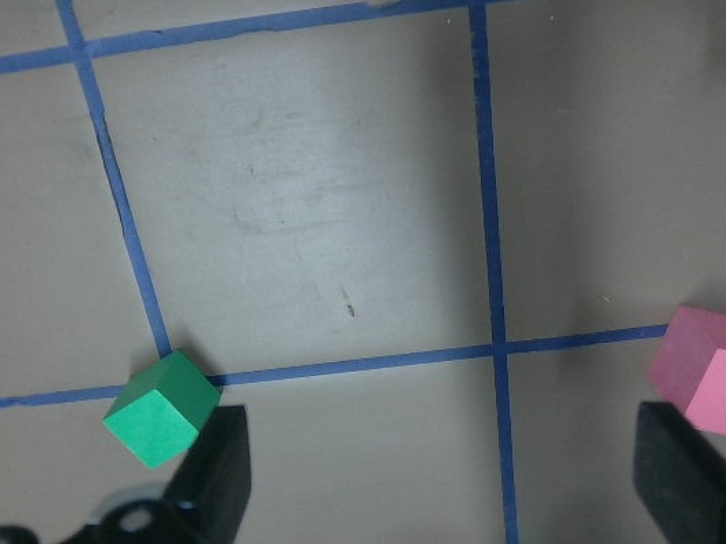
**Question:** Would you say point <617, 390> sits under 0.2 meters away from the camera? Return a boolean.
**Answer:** False

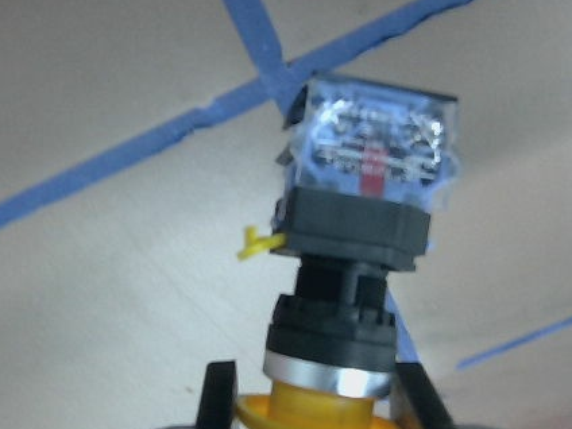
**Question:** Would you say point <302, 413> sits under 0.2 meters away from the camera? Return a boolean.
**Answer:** True

